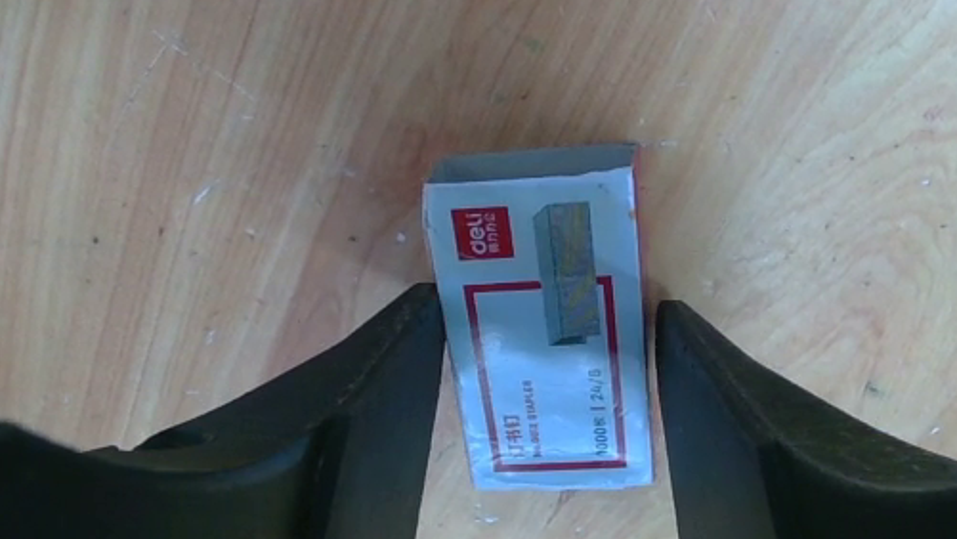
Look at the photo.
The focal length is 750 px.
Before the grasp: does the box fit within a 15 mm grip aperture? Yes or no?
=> no
